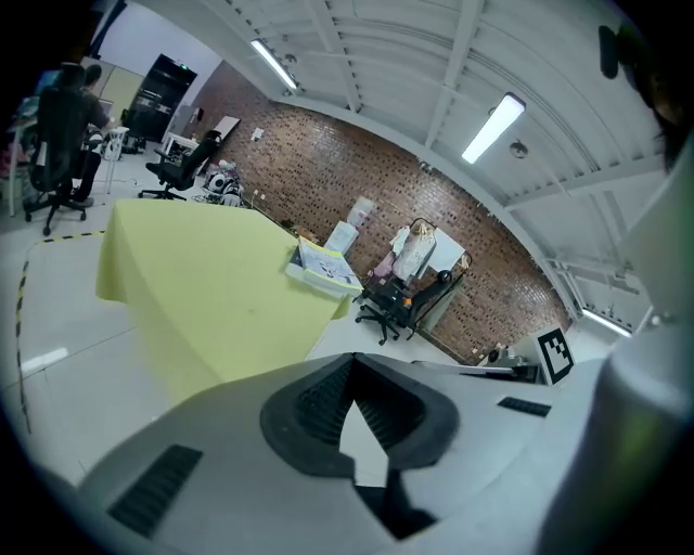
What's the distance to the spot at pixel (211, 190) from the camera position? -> 8.7 feet
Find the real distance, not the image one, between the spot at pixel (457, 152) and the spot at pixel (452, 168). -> 1.0 feet
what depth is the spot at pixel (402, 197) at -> 8.7 feet
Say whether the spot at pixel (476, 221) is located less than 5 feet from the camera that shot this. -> No
